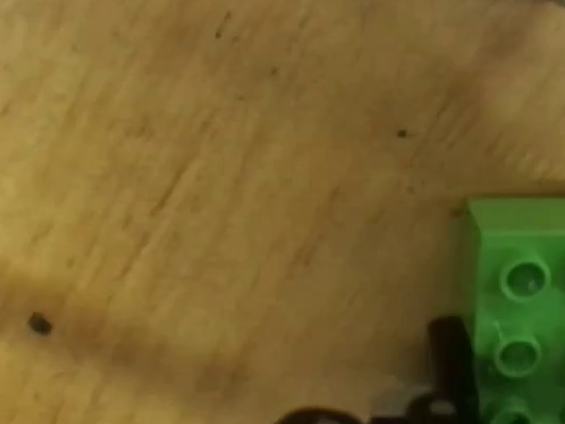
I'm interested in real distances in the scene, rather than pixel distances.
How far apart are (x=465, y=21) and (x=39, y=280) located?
95 millimetres

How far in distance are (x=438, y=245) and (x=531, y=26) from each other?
46 mm

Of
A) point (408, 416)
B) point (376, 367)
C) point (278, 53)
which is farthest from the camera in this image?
point (376, 367)

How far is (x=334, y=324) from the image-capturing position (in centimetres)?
16.3

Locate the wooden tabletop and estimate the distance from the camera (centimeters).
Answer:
(142,95), 14.7 centimeters

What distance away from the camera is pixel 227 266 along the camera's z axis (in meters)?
0.159

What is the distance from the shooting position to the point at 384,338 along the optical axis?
0.538 ft

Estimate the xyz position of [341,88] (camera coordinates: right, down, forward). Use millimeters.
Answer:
(11, -23, 146)

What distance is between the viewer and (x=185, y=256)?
15.8cm

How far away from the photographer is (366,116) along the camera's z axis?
0.147 metres

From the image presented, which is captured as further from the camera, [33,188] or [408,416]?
[33,188]

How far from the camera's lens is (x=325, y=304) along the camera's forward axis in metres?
0.161

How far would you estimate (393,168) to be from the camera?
0.495ft

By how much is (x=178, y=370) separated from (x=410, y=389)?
0.050 metres

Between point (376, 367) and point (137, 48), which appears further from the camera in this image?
point (376, 367)

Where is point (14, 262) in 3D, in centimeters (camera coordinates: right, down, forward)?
(-5.1, 1.0, 16.0)

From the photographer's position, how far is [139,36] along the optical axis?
144mm

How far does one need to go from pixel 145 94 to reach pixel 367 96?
40 millimetres
